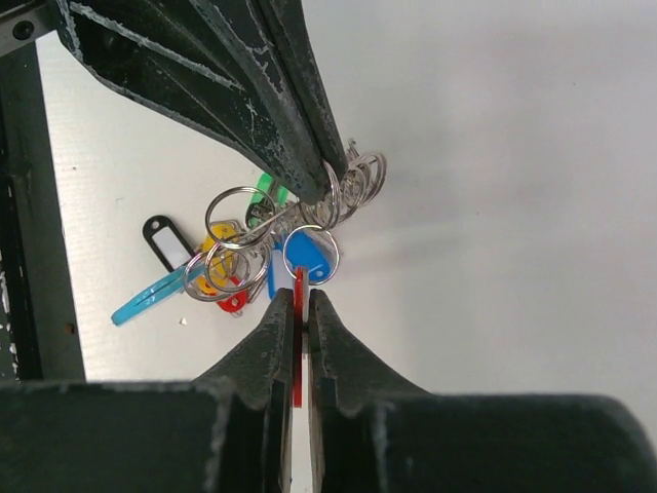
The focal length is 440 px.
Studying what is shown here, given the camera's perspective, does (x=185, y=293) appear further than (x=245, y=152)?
Yes

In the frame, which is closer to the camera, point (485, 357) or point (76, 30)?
point (76, 30)

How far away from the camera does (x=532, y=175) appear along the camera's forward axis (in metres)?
0.363

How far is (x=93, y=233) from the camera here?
29.4 centimetres

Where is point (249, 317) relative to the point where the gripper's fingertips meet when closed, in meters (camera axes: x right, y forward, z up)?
(-0.047, 0.166, -0.034)

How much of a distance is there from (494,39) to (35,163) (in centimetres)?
35.9

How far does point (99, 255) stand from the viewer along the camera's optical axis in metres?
0.295

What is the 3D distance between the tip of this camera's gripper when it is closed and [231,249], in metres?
0.166

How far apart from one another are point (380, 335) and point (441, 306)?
0.176 feet

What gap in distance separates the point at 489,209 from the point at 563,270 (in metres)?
0.082

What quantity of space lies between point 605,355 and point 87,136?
43.5cm

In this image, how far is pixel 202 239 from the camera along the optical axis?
309 mm

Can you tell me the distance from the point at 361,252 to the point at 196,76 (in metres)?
0.227

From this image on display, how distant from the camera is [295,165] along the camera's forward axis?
12.1cm

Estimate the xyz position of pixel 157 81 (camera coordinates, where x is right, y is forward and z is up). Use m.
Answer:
(-0.052, 0.130, 0.050)

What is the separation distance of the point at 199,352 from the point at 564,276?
0.293 meters

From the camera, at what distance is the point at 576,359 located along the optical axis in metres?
0.368

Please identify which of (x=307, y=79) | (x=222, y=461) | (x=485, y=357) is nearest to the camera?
(x=222, y=461)

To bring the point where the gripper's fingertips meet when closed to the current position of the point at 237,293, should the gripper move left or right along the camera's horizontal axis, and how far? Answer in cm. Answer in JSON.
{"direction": "left", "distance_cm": 5.5}

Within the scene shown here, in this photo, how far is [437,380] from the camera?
0.344m

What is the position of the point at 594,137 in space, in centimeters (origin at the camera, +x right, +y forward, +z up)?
(22.1, 37.5, 9.1)

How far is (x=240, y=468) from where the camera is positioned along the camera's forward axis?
1.47 inches

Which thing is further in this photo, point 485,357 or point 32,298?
point 485,357

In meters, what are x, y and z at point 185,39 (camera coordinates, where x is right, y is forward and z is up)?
(-0.037, 0.112, 0.053)

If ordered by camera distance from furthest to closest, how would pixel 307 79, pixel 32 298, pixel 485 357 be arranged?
pixel 485 357
pixel 32 298
pixel 307 79

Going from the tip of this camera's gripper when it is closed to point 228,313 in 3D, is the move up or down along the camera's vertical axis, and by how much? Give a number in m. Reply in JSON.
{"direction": "down", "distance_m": 0.031}

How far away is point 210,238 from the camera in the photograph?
12.13 inches
